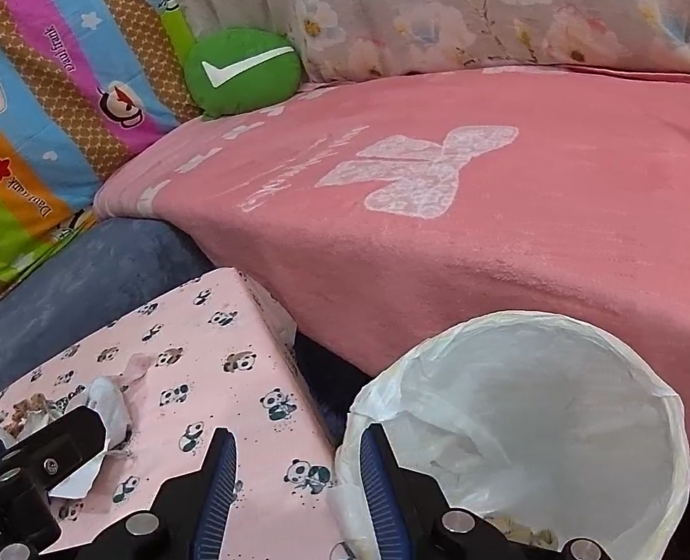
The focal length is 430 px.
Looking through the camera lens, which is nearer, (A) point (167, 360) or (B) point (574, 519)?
(B) point (574, 519)

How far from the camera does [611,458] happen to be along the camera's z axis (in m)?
0.310

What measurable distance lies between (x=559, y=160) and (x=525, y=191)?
3.57 inches

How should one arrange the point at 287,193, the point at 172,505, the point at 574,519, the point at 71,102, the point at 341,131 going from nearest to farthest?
the point at 172,505 → the point at 574,519 → the point at 287,193 → the point at 341,131 → the point at 71,102

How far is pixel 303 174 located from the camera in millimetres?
636

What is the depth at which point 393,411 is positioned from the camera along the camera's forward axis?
30.1cm

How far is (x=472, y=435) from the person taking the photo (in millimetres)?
394

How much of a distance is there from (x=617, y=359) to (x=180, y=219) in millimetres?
729

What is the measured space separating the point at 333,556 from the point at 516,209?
1.168 feet

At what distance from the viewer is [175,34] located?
112.0 cm

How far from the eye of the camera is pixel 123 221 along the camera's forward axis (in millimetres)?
951

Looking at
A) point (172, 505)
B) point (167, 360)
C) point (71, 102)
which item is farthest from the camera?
point (71, 102)

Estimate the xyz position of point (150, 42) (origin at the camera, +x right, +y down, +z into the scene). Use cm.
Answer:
(-54.2, -72.6, 105.7)

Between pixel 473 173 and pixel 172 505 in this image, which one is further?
pixel 473 173

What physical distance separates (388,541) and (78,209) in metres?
1.211

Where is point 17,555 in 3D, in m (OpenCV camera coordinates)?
(-0.061, 0.050, 0.052)

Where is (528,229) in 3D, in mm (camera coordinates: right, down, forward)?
(175, -52, 388)

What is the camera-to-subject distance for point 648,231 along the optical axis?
0.336 m

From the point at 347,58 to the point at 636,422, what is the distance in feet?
3.712

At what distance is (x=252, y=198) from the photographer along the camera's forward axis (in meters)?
0.626

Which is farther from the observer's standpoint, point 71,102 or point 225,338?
point 71,102

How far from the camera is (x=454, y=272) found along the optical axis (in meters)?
0.407

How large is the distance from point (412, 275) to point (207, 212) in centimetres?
39.5
